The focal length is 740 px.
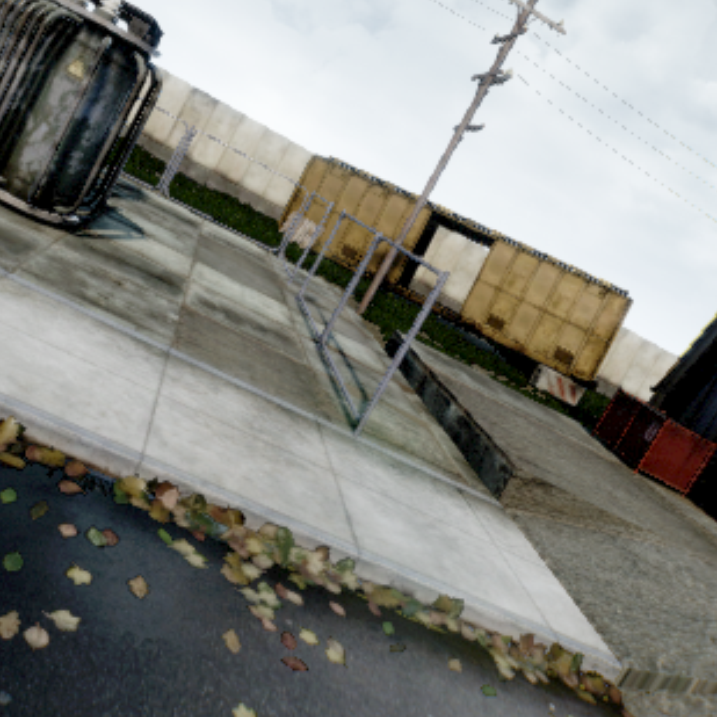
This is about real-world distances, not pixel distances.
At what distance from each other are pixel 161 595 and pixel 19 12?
860cm

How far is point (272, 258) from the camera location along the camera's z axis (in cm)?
2063

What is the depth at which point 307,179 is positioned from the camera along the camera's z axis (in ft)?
92.0

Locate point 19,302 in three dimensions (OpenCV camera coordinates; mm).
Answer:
(-3278, -555, 7053)

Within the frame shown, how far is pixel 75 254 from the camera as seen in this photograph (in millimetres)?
9836

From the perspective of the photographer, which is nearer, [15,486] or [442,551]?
[15,486]

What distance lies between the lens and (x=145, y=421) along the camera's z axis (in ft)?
20.0

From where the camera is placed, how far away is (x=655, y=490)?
13761mm

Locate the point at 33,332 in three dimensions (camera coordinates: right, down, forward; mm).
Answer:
(-2908, -246, 6552)

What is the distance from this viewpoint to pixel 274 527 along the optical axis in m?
5.72

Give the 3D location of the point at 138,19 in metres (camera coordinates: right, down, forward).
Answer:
(-4.13, -6.36, 13.26)

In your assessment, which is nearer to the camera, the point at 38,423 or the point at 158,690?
the point at 158,690

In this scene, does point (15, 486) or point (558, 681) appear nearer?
point (15, 486)

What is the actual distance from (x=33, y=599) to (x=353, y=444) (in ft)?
16.2

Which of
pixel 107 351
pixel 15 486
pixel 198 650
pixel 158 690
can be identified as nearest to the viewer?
pixel 158 690

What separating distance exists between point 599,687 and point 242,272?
36.6 feet

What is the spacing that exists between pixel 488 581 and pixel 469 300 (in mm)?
20705

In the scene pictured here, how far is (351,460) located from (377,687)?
329cm

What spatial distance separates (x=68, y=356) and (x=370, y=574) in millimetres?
3183

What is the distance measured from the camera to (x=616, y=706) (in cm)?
646

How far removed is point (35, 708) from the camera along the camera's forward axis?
3.32m

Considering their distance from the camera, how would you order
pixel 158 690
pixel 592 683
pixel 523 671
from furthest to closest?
pixel 592 683
pixel 523 671
pixel 158 690

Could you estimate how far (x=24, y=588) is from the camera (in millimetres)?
3935
